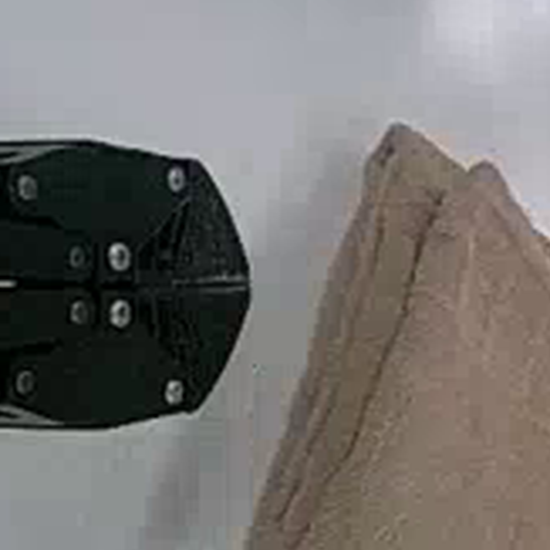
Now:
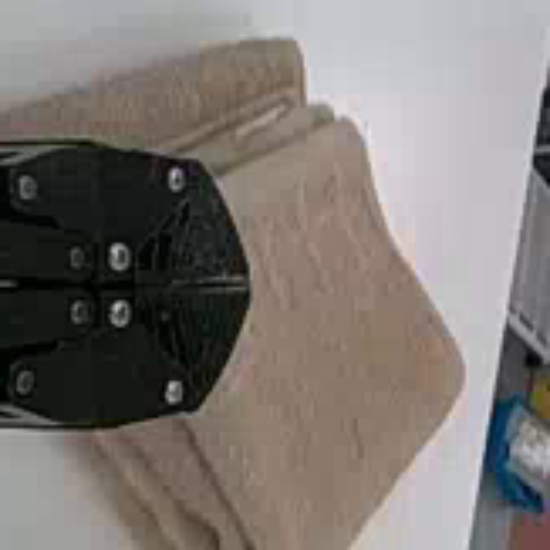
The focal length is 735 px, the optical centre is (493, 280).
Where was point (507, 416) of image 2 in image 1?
out of view
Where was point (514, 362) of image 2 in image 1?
out of view
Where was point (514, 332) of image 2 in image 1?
out of view
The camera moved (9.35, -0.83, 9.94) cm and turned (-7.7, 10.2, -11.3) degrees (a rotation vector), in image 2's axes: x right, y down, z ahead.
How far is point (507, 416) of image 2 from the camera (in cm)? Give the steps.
In image 1: out of view, so can't triangulate
Depth by eye ≈ 207.5 cm
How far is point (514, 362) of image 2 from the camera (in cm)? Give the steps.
In image 1: out of view, so can't triangulate
Depth by eye ≈ 227.9 cm
